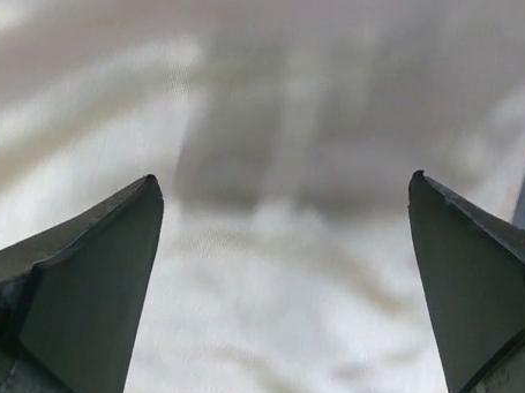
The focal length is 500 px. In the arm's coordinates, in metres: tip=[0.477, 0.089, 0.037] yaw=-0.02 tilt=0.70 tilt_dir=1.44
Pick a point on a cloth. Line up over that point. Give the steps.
Cloth: at (260, 25)
Spot straight below the gripper: (278, 166)
Gap right in the picture ≈ -0.006 m
Gap up in the picture ≈ 0.047 m
Picture right, in the arm's axes = (cos(yaw), sin(yaw)) = (cos(-0.02), sin(-0.02)) = (1.000, -0.020)
Picture up, in the arm's axes = (-sin(yaw), cos(yaw)) = (0.020, 1.000)
Move = gap right · picture right + gap up · picture up = -0.006 · (1.000, -0.020) + 0.047 · (0.020, 1.000) = (-0.005, 0.047) m
New position = tip + move = (0.477, 0.089) + (-0.005, 0.047) = (0.472, 0.136) m
Distance to move = √((-0.005)² + 0.047²) = 0.047 m
Lined up already (within 0.02 m)? 0.047 ≥ 0.02, so no
